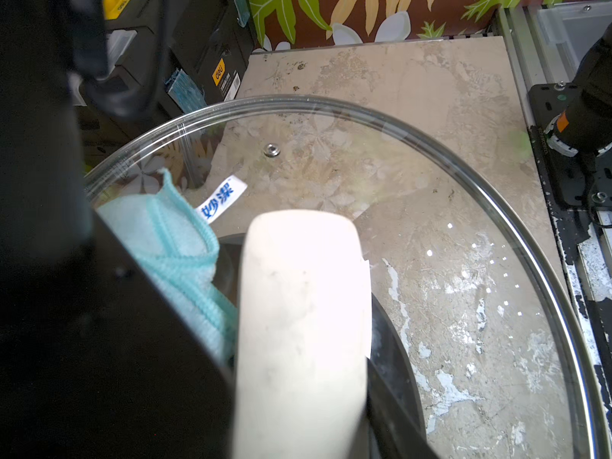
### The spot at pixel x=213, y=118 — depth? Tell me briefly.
18.8 centimeters, roughly.

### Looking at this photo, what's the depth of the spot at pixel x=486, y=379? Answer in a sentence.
It's about 27.2 centimeters away.

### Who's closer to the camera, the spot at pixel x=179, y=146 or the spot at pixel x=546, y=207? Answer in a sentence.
The spot at pixel x=179, y=146 is closer.

